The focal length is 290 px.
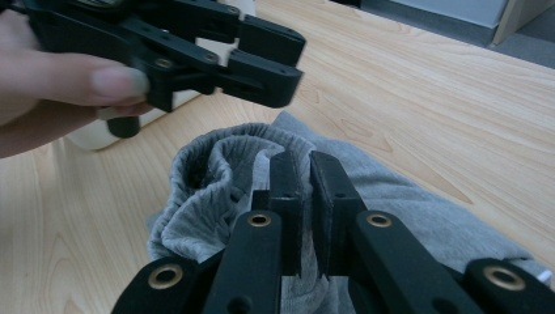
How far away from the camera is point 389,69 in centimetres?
32.6

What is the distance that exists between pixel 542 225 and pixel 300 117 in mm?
209

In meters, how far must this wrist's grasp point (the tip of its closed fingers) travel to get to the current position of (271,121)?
0.20

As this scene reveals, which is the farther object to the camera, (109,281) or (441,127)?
(441,127)

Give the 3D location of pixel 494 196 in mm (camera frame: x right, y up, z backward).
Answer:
(160, -30, -208)

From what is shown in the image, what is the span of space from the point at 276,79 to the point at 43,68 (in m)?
0.10

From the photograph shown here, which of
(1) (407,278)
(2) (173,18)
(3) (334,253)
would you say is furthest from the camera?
(2) (173,18)

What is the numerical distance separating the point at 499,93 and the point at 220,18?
270 millimetres

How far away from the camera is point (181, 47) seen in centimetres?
13.2

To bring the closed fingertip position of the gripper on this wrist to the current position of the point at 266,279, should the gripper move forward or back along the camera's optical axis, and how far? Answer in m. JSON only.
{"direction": "back", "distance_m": 0.060}

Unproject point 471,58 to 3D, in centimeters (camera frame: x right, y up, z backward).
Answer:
(21.6, 10.9, -31.2)

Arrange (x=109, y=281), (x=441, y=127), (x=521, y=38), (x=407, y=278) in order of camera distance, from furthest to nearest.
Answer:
(x=521, y=38) → (x=441, y=127) → (x=109, y=281) → (x=407, y=278)

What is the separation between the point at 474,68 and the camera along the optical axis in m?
0.30

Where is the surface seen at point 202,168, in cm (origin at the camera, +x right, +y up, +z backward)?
(-4.4, -0.7, -16.6)

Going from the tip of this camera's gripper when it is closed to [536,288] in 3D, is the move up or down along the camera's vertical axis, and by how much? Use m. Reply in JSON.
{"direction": "down", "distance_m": 0.017}

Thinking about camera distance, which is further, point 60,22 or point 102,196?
point 102,196

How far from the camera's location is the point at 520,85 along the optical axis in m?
0.27

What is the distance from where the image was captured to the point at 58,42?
12.7 cm

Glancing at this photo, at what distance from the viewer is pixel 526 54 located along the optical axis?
46.29 inches

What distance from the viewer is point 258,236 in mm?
64

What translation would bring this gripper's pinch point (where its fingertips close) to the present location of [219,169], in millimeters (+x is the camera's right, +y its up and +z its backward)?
(-41, -1, -45)

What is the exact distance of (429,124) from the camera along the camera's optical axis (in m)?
0.26

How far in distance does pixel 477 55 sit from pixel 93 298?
0.44 metres

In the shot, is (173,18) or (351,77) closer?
(173,18)

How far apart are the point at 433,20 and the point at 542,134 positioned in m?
1.46

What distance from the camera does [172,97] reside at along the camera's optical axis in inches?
5.29

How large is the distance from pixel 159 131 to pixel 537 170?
1.174 feet
